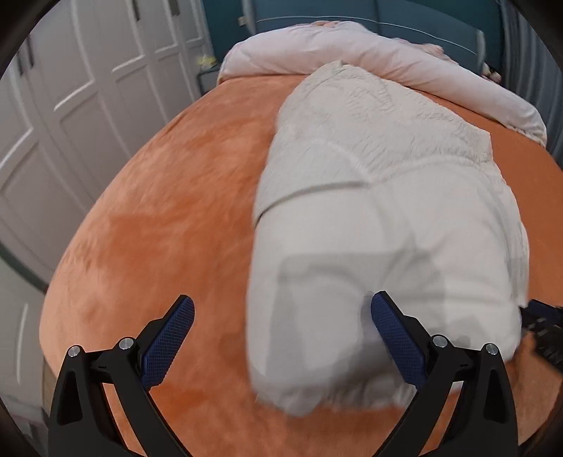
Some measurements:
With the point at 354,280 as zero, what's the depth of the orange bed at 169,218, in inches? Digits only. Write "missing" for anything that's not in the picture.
7.0

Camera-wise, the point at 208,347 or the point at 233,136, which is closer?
point at 208,347

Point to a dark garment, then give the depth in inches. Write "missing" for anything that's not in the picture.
missing

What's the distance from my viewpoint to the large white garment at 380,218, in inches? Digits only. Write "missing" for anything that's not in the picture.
4.1

